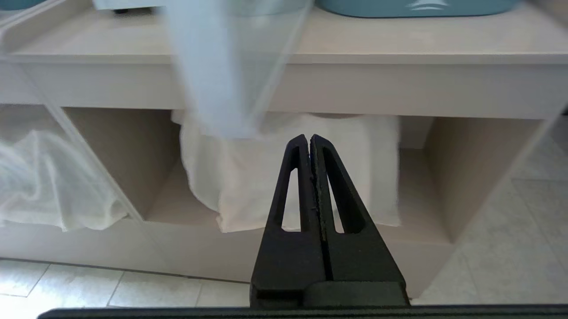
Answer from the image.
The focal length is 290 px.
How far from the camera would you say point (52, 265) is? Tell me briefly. In this image, the depth of point (52, 265) is roughly 1.148 metres.
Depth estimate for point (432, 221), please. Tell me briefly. From the lens, point (432, 221) is about 0.757 metres away.
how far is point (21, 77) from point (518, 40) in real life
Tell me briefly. The Euclidean distance from point (518, 40) to point (21, 77) measures 0.751 metres.
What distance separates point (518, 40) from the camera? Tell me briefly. The estimated depth of point (518, 40) from the camera is 0.377 metres.
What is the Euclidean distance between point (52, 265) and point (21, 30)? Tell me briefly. The straight-line distance between point (52, 265) and point (21, 30) is 1.063 metres.
